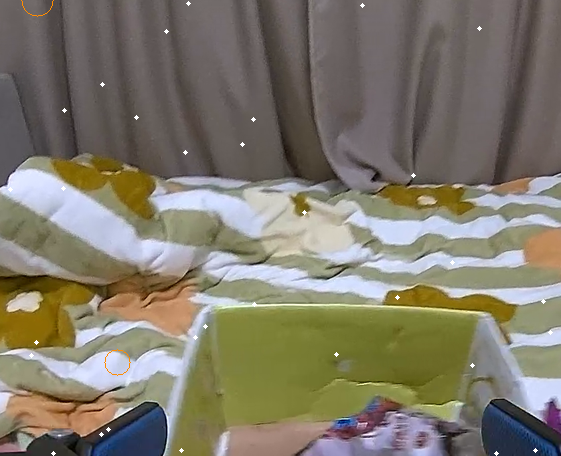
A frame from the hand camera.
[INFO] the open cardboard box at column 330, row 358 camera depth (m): 0.43
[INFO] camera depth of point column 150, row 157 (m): 1.52
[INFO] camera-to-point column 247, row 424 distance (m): 0.44
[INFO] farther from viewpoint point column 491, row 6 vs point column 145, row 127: point column 145, row 127
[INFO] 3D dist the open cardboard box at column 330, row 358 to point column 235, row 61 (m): 1.09
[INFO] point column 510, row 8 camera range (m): 1.16
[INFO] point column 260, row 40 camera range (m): 1.28
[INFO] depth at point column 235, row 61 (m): 1.33
